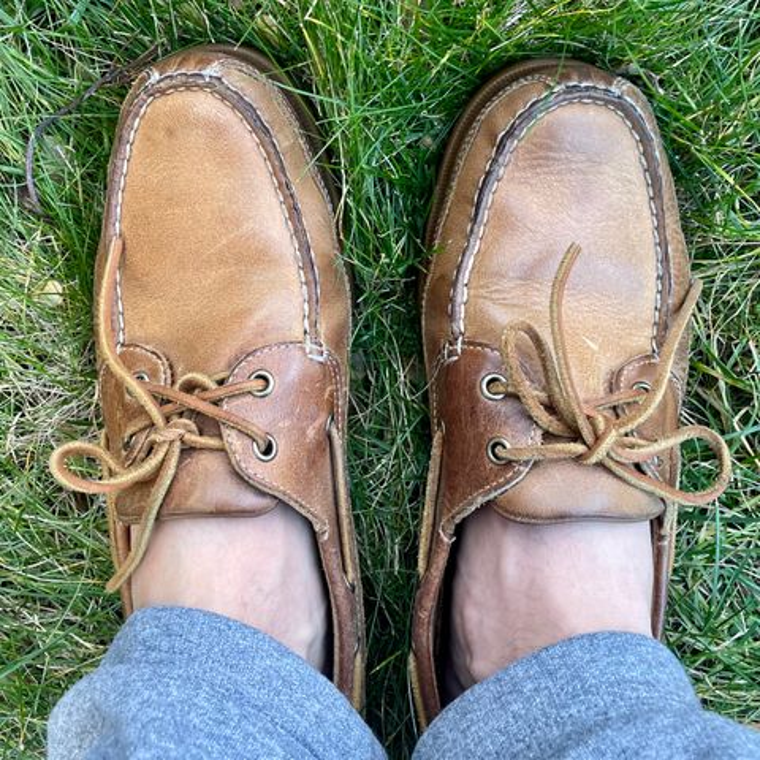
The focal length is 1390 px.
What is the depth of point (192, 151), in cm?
57.0
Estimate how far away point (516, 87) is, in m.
0.56
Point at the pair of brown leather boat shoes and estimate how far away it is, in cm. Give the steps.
Location: (493, 322)
Opposite edges: (98, 317), (687, 331)
Size in the image = √((687 − 98)² + (331 − 317)²) = 589 px
Real size ≈ 24.1 cm
Depth = focal length × real size ÷ size in the image = 1390 × 24.1 ÷ 589 = 56.9 cm
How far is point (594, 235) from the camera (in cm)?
56.8
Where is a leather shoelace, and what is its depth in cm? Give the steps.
Location: (152, 425)
Opposite edges: (114, 589), (121, 241)
Size in the image = √((121 − 114)² + (589 − 241)²) = 348 px
Real size ≈ 13.8 cm
Depth = focal length × real size ÷ size in the image = 1390 × 13.8 ÷ 348 = 55.1 cm
